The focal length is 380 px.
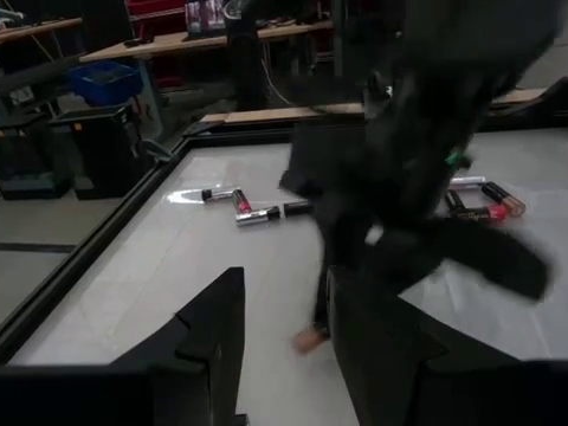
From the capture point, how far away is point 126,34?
341.5 cm

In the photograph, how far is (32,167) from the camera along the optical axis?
250.1 cm

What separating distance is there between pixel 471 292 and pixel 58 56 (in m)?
4.184

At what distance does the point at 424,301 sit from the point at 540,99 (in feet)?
1.304

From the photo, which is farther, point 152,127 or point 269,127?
point 152,127

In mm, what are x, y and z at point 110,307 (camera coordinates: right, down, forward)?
(-155, 84, 329)

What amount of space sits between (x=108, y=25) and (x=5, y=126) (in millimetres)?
1570

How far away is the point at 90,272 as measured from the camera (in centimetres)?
37.4

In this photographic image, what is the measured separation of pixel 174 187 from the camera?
0.517m

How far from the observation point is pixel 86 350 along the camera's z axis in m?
0.288

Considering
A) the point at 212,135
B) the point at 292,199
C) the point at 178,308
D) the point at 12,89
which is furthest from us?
the point at 12,89

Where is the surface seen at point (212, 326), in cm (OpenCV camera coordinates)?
(-1.3, 2.1, 6.9)

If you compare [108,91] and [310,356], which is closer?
[310,356]

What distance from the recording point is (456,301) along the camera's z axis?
0.978 feet

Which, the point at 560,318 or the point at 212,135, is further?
the point at 212,135

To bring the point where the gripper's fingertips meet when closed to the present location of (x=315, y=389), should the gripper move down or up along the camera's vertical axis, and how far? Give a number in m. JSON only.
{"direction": "down", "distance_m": 0.093}

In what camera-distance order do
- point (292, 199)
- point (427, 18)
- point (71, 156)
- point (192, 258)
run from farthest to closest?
1. point (71, 156)
2. point (292, 199)
3. point (192, 258)
4. point (427, 18)

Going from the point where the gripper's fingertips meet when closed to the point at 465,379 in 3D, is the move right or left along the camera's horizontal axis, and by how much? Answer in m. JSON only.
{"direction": "right", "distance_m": 0.023}

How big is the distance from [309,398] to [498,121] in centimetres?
47.8

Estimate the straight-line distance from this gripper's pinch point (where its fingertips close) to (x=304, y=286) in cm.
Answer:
22.1

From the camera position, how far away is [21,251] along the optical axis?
197.9 cm

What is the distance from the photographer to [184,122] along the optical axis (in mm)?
3279

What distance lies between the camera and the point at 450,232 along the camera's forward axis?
0.618ft

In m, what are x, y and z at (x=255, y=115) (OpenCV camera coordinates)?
(-0.055, -0.180, 0.707)

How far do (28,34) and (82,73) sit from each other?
1.684ft

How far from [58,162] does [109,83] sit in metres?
0.925

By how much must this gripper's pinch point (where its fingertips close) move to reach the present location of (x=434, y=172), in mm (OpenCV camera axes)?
(80, -42, 105)
